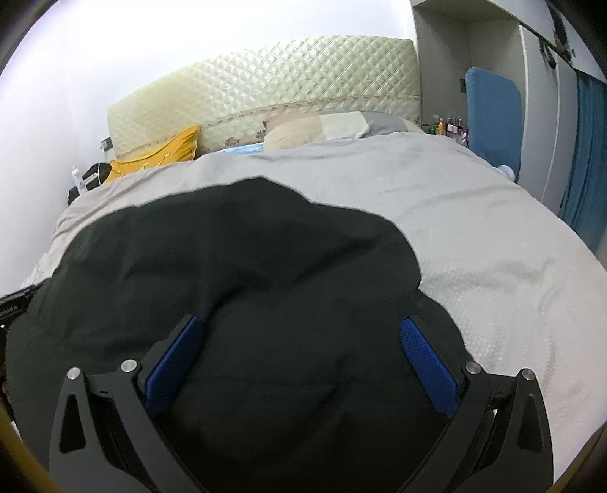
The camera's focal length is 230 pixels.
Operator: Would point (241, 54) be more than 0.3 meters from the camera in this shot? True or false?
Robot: true
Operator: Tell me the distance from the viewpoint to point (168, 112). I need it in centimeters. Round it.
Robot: 92 centimeters
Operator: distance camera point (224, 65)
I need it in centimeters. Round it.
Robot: 82 centimeters
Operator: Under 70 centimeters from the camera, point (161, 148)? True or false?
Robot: false
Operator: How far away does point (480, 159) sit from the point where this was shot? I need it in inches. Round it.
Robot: 22 inches
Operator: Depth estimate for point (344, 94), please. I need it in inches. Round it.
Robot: 36 inches
